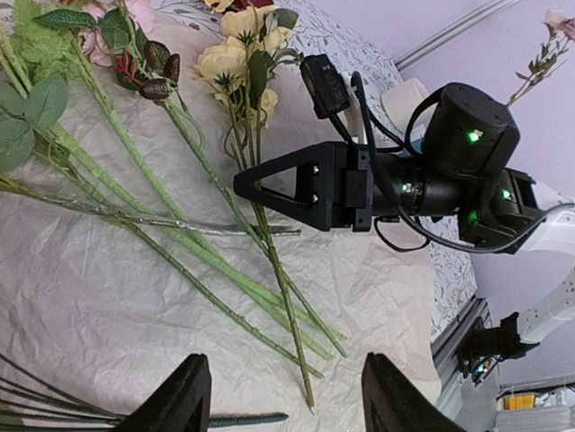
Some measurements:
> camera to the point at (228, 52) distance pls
Relative to the camera, the point at (228, 52) sits at a depth of 10.7 inches.
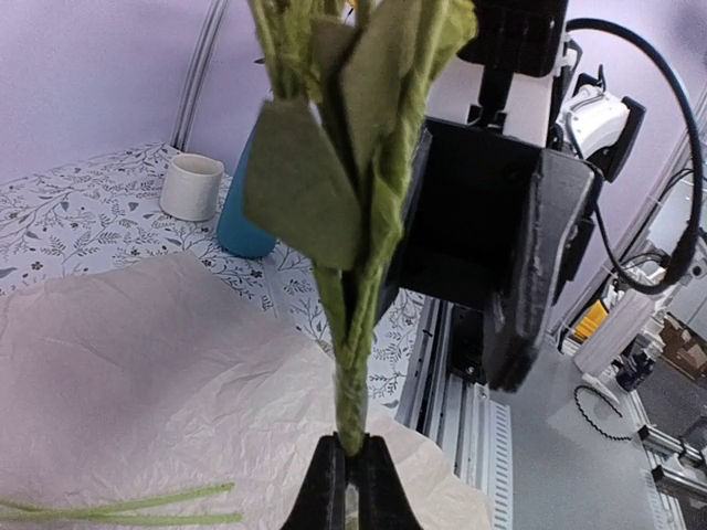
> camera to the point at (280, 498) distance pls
Relative to the camera, the point at (280, 498) sits at a depth of 10.9 inches.
